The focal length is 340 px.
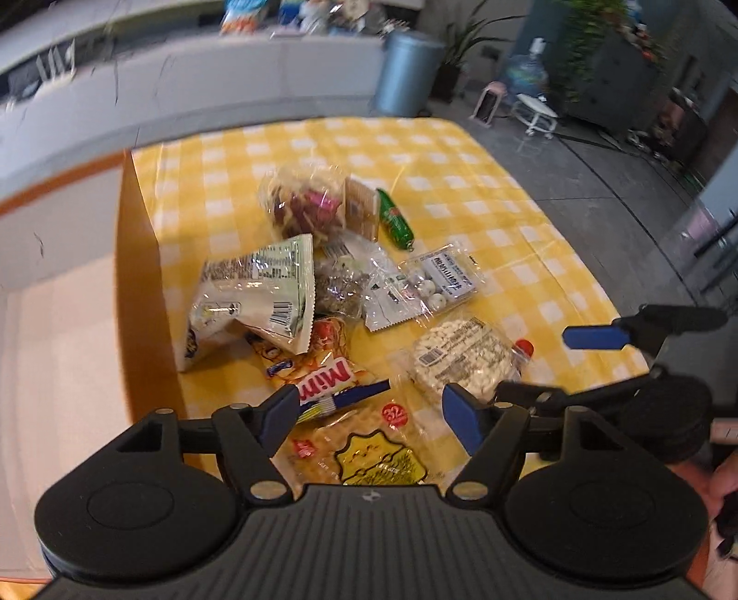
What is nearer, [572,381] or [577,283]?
[572,381]

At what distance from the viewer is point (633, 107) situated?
201.1cm

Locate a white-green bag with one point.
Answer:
[258, 295]

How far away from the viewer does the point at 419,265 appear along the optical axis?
1.044 ft

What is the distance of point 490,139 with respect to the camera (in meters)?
1.456

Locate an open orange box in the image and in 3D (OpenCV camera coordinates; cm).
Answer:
[138,295], at (-14.5, -0.9, 18.1)

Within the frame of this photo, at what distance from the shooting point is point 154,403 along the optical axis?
6.00 inches

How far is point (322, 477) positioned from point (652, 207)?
2616 mm

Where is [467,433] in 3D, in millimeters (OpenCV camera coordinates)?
(34, 43, 111)

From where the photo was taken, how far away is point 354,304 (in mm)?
267

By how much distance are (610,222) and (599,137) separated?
161.0 centimetres

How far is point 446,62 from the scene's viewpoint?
1.437 meters

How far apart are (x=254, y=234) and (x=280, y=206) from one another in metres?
0.063

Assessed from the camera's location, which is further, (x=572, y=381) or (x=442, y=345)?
(x=572, y=381)

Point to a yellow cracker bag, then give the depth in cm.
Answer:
(369,453), 21.1 cm

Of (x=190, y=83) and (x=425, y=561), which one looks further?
(x=190, y=83)

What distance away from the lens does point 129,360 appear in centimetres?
13.5

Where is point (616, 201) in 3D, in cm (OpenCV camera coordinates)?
(141.1, -61.5, 151.6)

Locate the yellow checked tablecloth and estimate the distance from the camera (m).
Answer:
[461,153], 0.500 m

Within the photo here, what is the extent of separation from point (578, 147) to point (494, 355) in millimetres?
2345

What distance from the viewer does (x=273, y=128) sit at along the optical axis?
0.439 meters
